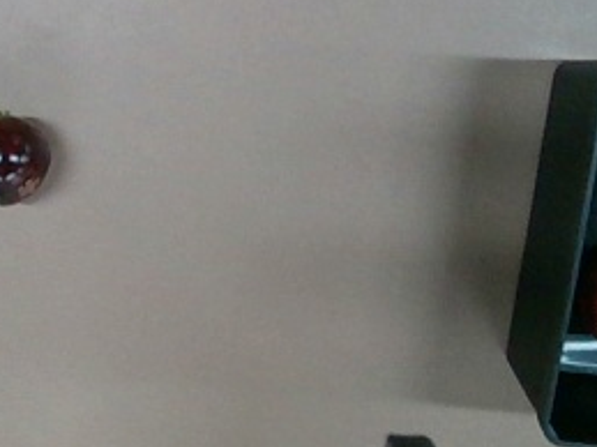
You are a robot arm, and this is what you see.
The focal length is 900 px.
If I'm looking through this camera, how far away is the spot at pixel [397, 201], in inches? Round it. ~25 in
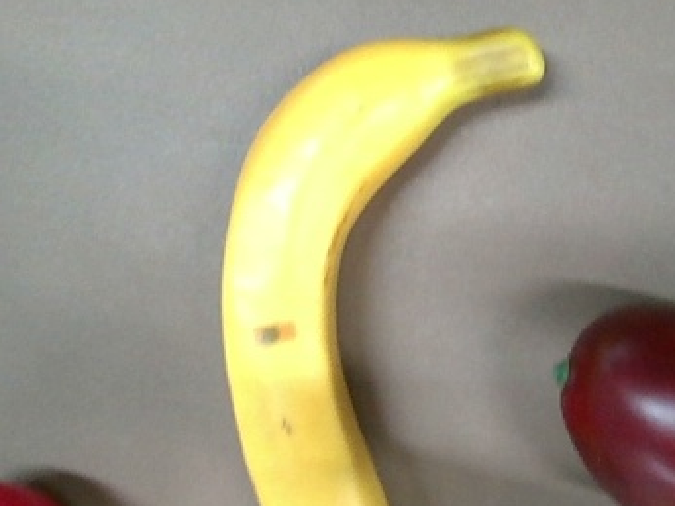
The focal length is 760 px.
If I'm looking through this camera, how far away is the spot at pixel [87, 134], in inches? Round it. ~11 in
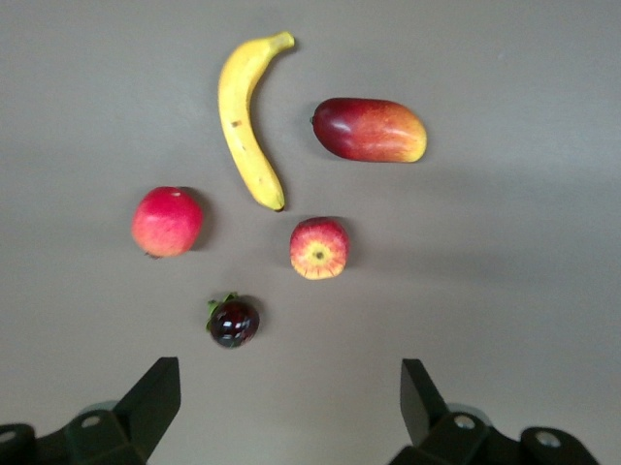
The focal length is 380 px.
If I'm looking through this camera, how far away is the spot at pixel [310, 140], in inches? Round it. ~17 in
